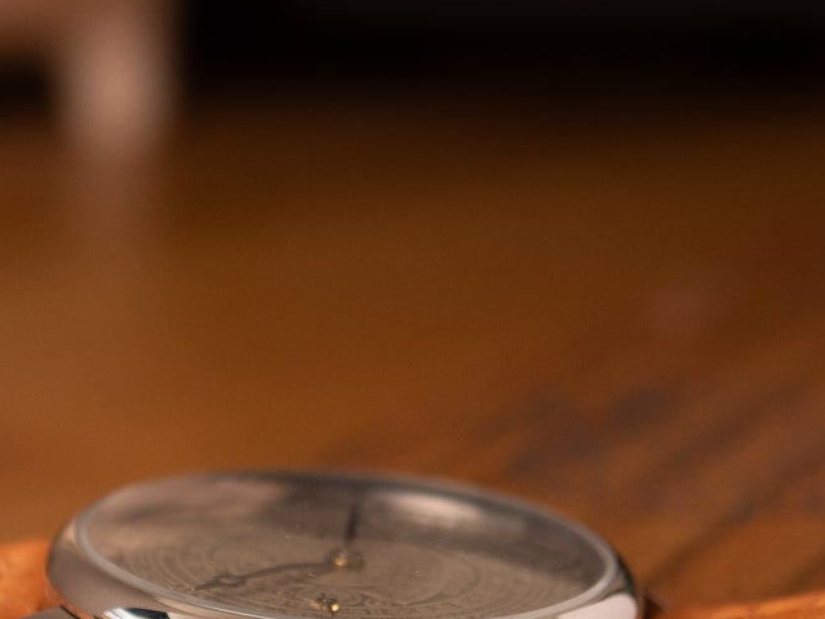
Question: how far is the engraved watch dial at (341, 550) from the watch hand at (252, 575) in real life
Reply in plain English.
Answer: It's about 0.4 inches.

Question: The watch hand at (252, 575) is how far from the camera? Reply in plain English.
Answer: 9.5 inches from the camera.

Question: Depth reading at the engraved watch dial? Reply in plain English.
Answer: The camera is 9.9 inches from the engraved watch dial.

